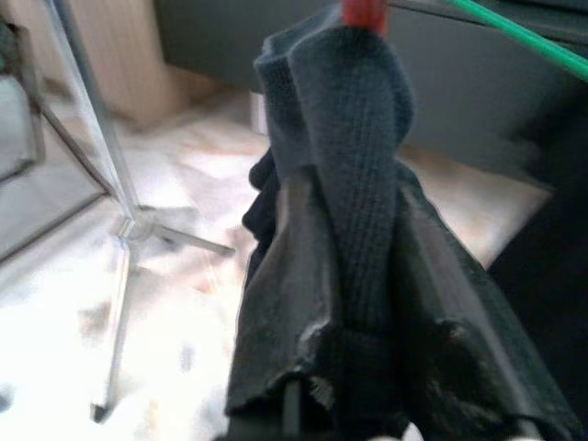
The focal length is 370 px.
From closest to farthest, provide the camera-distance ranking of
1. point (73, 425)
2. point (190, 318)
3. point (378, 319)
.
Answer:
point (378, 319), point (73, 425), point (190, 318)

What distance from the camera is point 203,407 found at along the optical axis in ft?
2.296

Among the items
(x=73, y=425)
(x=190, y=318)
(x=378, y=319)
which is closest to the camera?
(x=378, y=319)

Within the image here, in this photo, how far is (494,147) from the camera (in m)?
0.858

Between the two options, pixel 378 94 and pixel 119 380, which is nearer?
pixel 378 94

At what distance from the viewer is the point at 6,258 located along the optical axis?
2.461 feet

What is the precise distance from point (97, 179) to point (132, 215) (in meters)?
0.420

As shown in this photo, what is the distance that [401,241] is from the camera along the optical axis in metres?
0.063

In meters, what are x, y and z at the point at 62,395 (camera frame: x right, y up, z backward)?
(-0.443, -0.340, -0.705)

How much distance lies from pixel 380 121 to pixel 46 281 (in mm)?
1029

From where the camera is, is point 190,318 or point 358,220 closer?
point 358,220

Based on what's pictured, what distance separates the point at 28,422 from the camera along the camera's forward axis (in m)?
0.671

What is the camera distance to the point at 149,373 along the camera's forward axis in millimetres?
741

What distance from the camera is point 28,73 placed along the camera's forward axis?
83.3 cm

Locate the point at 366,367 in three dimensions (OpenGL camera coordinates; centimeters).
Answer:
(1.2, -2.5, -6.2)

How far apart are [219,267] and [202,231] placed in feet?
0.448

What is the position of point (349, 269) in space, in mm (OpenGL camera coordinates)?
(10, -9, -63)

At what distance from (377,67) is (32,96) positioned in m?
1.045

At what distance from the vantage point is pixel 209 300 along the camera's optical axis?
2.844ft

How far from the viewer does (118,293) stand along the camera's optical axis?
2.056 feet

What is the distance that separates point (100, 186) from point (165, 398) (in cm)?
57.9

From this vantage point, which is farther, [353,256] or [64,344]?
[64,344]
